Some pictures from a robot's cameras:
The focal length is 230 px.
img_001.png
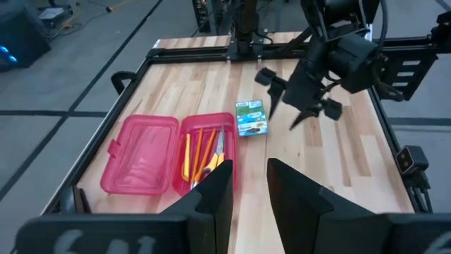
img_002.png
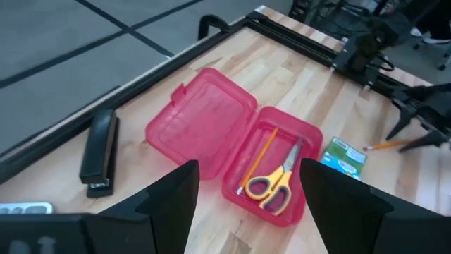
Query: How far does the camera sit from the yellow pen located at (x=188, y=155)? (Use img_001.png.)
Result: ~0.551 m
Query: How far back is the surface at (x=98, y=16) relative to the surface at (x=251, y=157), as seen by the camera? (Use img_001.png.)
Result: ~3.164 m
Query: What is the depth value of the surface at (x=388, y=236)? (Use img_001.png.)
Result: ~0.035 m
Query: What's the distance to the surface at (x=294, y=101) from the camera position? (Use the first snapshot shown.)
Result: ~0.408 m
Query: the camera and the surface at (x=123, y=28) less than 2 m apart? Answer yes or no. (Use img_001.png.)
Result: no
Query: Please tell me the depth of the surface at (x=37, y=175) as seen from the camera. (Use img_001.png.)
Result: ~1.679 m
